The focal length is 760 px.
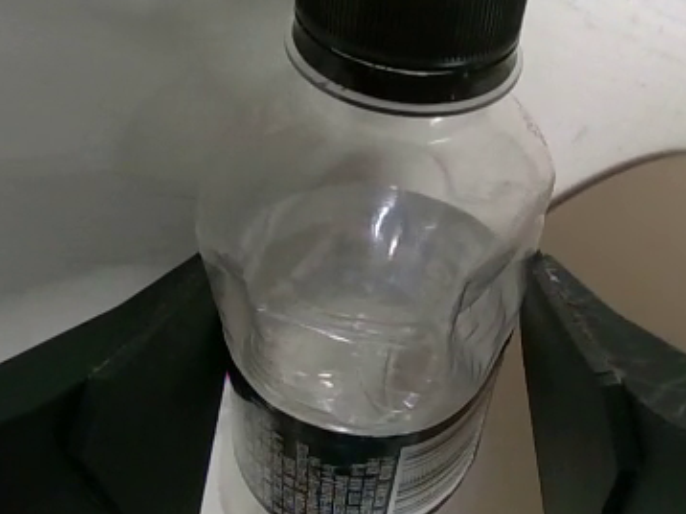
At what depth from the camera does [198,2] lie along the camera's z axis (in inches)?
4.73

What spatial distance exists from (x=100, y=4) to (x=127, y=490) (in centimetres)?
6.9

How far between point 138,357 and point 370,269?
0.033 m

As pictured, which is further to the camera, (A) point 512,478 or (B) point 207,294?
(A) point 512,478

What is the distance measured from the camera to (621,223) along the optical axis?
0.679ft

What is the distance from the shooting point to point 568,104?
0.612 ft

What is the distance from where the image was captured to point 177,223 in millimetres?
155

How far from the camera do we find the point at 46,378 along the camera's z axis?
8.8 centimetres

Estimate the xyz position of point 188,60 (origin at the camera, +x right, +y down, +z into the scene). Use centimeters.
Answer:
(-2.6, -3.3, 12.8)

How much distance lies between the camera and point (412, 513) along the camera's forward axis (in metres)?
0.145

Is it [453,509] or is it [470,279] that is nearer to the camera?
[470,279]

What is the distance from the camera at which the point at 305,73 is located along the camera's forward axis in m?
0.102

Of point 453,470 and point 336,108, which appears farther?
point 453,470

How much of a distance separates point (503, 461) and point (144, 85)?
14.4 cm

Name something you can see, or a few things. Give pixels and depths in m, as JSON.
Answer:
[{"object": "black-capped bottle", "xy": [380, 234], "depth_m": 0.105}]

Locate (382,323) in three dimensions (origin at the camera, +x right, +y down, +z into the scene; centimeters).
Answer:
(0.6, 0.9, 11.0)

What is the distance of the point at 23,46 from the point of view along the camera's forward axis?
0.372ft

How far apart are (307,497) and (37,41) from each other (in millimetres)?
89
